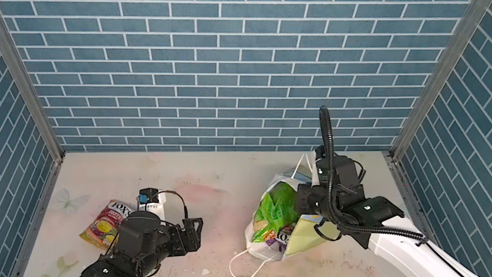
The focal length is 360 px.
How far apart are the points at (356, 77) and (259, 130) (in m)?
0.34
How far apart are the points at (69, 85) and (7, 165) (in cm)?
29.7
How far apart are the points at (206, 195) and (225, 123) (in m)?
0.25
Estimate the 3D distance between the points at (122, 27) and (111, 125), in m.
0.35
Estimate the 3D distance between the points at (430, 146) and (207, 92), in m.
0.71
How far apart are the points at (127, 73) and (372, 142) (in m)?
0.86
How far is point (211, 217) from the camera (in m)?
1.08
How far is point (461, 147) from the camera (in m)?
0.96
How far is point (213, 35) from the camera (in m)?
0.96
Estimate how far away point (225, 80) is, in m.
1.06
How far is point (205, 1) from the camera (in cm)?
89.0
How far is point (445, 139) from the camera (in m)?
1.02
